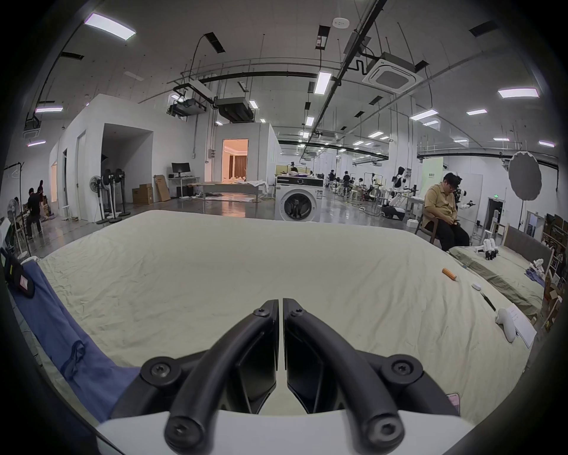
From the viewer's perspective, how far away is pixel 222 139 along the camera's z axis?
19.897 ft

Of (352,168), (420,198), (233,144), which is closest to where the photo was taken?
(420,198)

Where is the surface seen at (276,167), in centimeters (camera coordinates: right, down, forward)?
(-34.0, -274.1, 729.6)

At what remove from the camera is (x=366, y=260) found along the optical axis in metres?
0.56

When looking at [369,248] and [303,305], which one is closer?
[303,305]

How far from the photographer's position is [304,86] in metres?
5.78

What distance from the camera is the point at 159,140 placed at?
3.95 metres

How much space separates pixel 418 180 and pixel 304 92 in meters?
6.46

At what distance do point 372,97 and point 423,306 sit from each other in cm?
895.1

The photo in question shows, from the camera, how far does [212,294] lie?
1.167 feet

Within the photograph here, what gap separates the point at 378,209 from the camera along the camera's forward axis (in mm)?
5771

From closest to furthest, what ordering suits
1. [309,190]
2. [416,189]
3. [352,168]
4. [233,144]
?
[309,190] < [416,189] < [233,144] < [352,168]

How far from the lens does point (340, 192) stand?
24.605 ft

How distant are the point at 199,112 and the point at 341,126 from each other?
685.6cm

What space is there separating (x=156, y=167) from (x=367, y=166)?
28.721 ft

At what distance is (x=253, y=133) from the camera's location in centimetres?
606.5

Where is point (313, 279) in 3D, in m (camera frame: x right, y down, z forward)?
(0.081, 0.142, 0.449)

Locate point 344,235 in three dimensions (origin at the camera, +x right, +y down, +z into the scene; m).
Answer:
(0.306, 0.038, 0.819)

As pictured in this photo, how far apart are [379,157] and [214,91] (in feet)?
25.69

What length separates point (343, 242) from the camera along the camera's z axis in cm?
72.7

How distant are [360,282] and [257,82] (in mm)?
8333

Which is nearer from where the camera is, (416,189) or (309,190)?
(309,190)

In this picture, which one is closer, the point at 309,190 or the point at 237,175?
the point at 309,190
